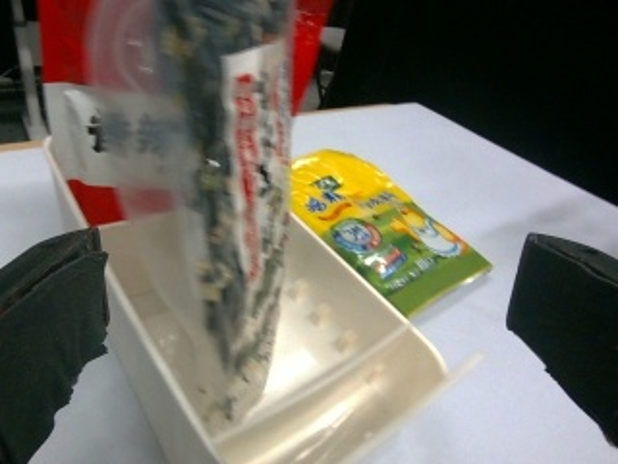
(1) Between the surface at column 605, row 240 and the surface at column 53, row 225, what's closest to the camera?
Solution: the surface at column 53, row 225
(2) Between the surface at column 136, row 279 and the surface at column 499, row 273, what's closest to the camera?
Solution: the surface at column 136, row 279
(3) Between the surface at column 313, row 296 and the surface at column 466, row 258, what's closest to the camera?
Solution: the surface at column 313, row 296
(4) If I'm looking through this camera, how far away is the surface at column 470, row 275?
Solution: Around 358 millimetres.
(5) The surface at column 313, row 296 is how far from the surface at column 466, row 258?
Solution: 155 millimetres or so.
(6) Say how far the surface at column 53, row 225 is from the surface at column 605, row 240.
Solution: That's roughly 560 millimetres.
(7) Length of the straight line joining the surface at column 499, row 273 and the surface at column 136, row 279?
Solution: The distance is about 313 millimetres.
